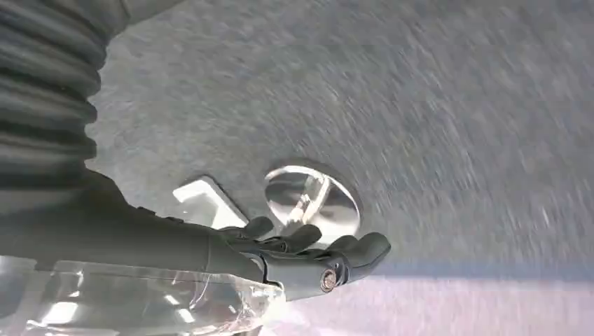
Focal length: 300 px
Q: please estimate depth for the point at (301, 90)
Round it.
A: 80 cm
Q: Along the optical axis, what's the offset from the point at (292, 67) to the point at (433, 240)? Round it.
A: 17 cm
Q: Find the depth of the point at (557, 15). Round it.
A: 52 cm
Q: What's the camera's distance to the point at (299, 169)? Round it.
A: 97 cm
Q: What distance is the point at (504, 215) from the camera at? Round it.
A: 79 cm
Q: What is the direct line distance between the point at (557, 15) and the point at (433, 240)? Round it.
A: 64 cm
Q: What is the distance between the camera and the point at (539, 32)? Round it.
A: 54 cm
